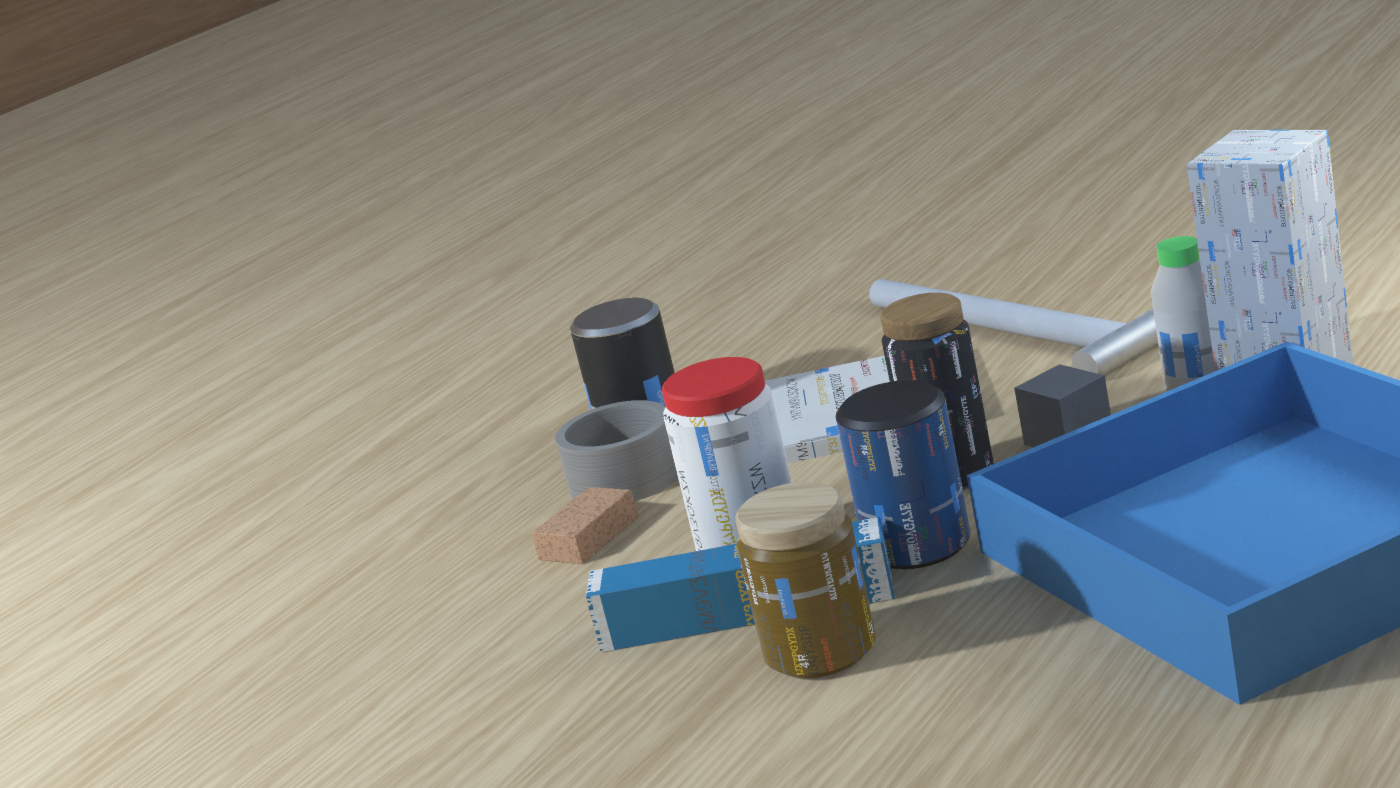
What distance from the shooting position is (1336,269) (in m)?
1.497

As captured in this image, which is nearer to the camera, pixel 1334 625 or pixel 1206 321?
pixel 1334 625

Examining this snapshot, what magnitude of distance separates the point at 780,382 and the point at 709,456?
1.086ft

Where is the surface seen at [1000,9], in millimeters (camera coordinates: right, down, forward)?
(410, -525, 2852)

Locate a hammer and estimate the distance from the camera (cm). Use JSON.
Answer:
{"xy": [1047, 324], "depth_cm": 170.6}

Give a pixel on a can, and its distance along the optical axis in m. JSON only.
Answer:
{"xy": [905, 470], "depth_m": 1.374}

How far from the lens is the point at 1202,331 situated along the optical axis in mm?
1542

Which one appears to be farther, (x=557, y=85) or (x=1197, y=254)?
(x=557, y=85)

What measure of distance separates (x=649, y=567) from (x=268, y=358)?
2.815ft

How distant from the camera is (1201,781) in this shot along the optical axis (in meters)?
1.112

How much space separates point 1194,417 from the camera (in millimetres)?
1447

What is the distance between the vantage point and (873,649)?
1318 millimetres

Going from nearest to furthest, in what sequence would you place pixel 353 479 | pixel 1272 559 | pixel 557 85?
1. pixel 1272 559
2. pixel 353 479
3. pixel 557 85

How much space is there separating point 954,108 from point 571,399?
80.3cm

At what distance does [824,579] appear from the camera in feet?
4.172

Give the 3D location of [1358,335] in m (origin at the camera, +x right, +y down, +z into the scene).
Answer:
(0.504, -0.045, 1.599)

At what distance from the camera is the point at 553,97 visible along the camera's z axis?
2.952m

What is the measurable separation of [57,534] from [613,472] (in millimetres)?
537

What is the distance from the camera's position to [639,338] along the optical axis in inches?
65.31
